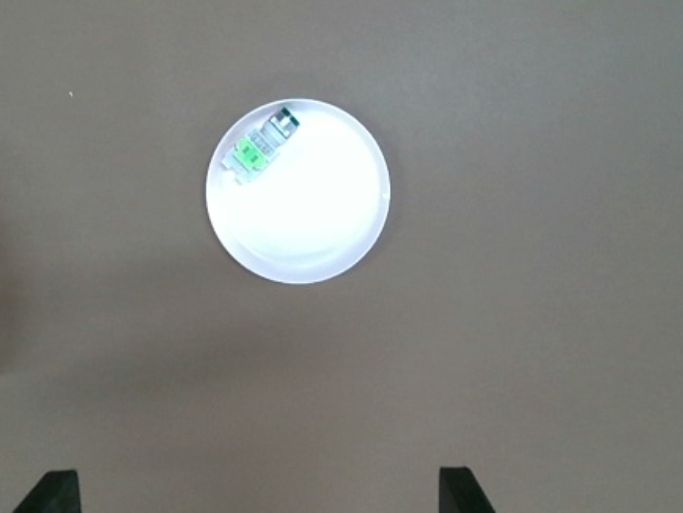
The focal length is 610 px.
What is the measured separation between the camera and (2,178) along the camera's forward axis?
607 millimetres

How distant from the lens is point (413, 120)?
0.616 metres

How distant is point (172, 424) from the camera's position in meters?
0.655

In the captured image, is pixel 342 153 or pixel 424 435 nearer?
pixel 342 153

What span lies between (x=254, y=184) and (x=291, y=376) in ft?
0.684

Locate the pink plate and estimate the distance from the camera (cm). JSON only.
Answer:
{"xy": [312, 217], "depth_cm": 61.9}

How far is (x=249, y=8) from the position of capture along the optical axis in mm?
593

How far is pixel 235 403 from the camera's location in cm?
65.4

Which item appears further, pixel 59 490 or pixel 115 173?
pixel 115 173

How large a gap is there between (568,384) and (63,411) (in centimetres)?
54.9

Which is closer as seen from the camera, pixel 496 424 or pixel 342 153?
pixel 342 153

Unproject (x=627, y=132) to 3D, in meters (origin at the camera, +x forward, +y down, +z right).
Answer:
(0.627, -0.124, 0.285)

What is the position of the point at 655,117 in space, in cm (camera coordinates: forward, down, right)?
(62.6, -13.9, 31.2)

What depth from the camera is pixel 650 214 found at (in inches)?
25.23

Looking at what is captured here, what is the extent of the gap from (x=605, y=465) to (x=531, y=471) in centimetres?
8.1

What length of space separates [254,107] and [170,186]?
0.384 feet

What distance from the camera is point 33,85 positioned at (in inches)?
23.41

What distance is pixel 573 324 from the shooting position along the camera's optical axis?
65.6 cm
